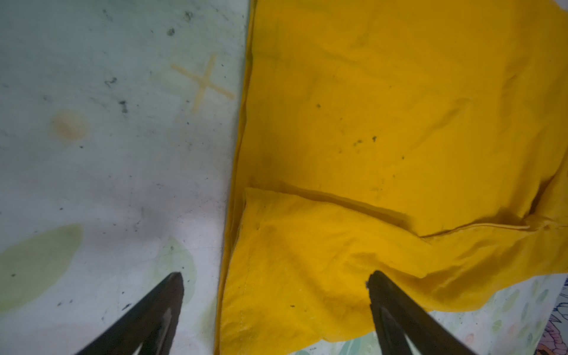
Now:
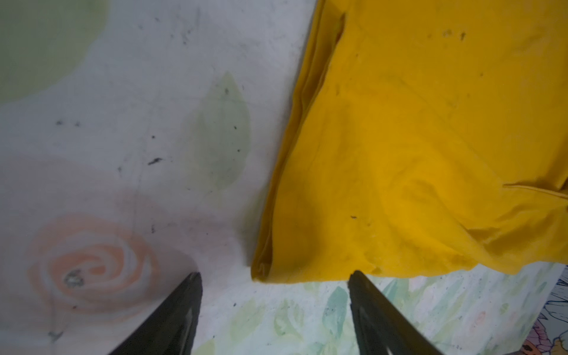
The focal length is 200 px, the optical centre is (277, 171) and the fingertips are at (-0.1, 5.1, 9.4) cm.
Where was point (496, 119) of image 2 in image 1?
[431, 182]
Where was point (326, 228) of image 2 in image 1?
[271, 317]
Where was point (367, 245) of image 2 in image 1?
[310, 323]
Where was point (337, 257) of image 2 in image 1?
[284, 337]
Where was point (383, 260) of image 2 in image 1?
[326, 333]
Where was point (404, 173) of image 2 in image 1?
[338, 256]
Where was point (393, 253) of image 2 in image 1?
[333, 326]
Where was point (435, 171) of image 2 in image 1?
[372, 243]
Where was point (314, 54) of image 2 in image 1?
[234, 207]
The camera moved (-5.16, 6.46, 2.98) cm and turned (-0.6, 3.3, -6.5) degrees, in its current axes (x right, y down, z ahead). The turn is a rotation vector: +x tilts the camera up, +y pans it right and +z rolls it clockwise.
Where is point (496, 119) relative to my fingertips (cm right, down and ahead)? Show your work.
In image 1: (431, 182)
Lens distortion: small
Corrected for the turn = (431, 182) rotated by (0.6, -3.3, 6.5) degrees = (411, 196)
Disparity in x = 411 - 496 = -85 px
Pixels from centre = 411 - 277 = 134 px
Depth = (focal length * move right - pixels from centre * move ahead) / disparity = (200 * (-5.16) - 134 * 2.98) / (-85) = (-1032 - 399.32) / (-85) = -1431.32 / (-85) = 16.8 cm
Right of the camera ≈ 18.6 cm
Down from the camera ≈ -4.1 cm
From the fingertips = (right, down, depth) - fingertips = (18.6, -4.1, 16.8) - (-0.1, 5.1, 9.4) = (18.7, -9.2, 7.4) cm
If I closed now, would that point be between the fingertips? no
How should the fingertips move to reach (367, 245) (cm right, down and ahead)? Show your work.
In image 1: (310, 323)
Lens distortion: small
Corrected for the turn = (310, 323) rotated by (0.6, -3.3, 6.5) degrees = (281, 321)
Disparity in x = 281 - 367 = -86 px
Pixels from centre = 281 - 277 = 4 px
Depth = (focal length * move right - pixels from centre * move ahead) / disparity = (200 * (-5.16) - 4 * 2.98) / (-86) = (-1032 - 11.92) / (-86) = -1043.92 / (-86) = 12.1 cm
Right of the camera ≈ 5.5 cm
Down from the camera ≈ 4.3 cm
From the fingertips = (right, down, depth) - fingertips = (5.5, 4.3, 12.1) - (-0.1, 5.1, 9.4) = (5.6, -0.8, 2.7) cm
If I closed now, would that point be between the fingertips? no
